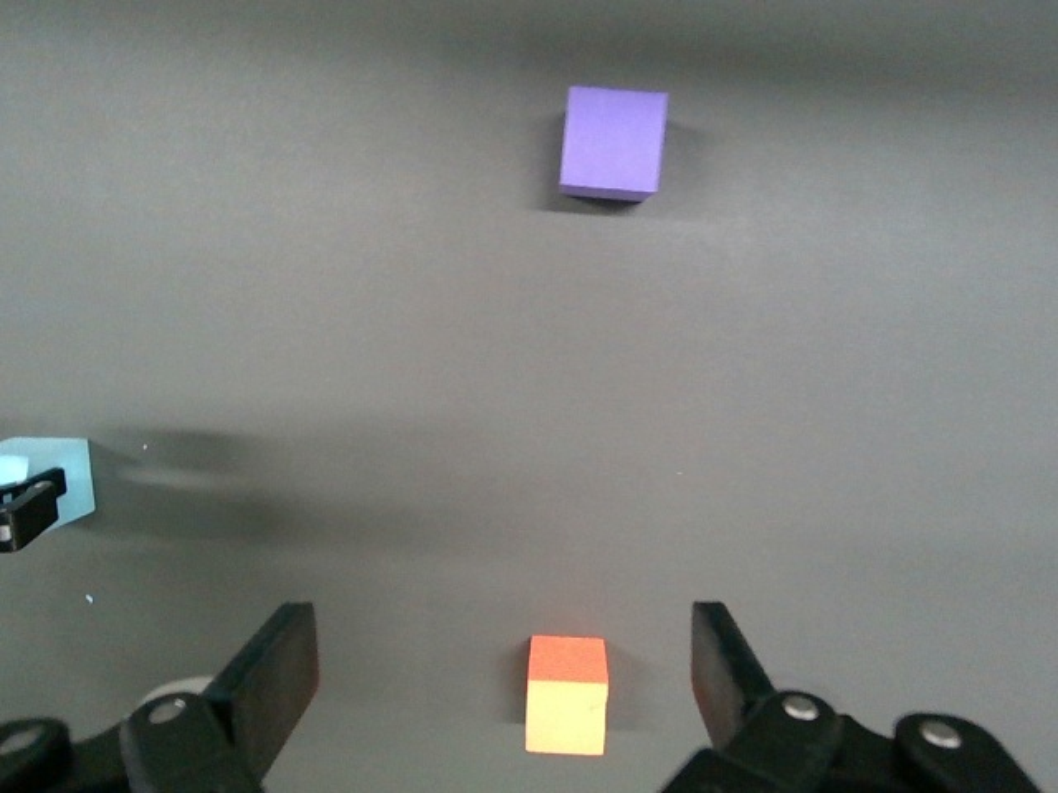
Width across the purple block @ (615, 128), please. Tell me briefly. I'd put it at 62 mm.
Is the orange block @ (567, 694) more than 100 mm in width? No.
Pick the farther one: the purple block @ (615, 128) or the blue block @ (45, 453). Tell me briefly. The blue block is more distant.
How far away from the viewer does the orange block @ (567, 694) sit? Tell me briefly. Around 474 mm.
